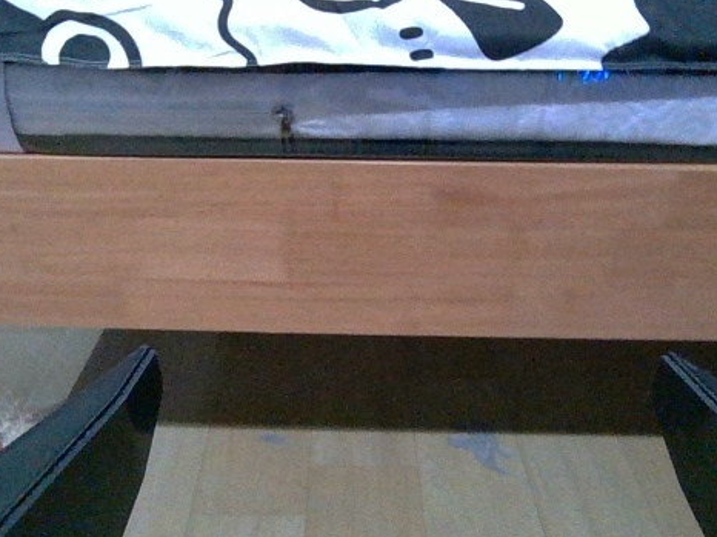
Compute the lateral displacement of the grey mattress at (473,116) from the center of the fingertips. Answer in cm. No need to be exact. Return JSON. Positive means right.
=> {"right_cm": 7}
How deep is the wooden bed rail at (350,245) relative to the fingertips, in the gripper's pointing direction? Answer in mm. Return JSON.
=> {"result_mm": 318}
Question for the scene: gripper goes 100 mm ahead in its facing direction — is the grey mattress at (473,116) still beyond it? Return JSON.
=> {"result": true}
